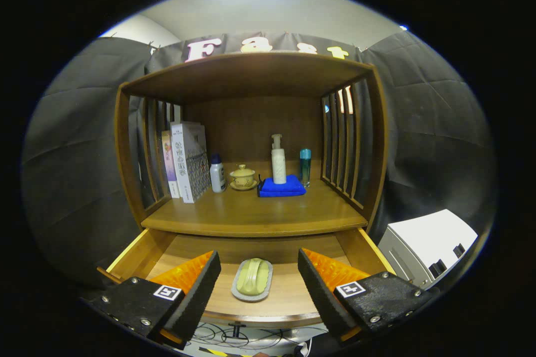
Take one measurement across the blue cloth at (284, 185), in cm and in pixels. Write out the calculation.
Real size ≈ 12.4 cm
Edge pixels: (261, 187), (301, 184)
Apparent size = sqrt((301 - 261)^2 + (187 - 184)^2) = 40 px
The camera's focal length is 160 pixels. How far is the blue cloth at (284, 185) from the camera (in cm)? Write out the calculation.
Depth = focal length * real size / apparent size = 160 * 12.4 / 40 = 49.6 cm
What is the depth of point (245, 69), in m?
0.272
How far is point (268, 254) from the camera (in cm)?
36.9
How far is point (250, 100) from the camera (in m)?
0.528
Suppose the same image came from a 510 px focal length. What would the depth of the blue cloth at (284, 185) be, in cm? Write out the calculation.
Depth = focal length * real size / apparent size = 510 * 12.4 / 40 = 158.1 cm
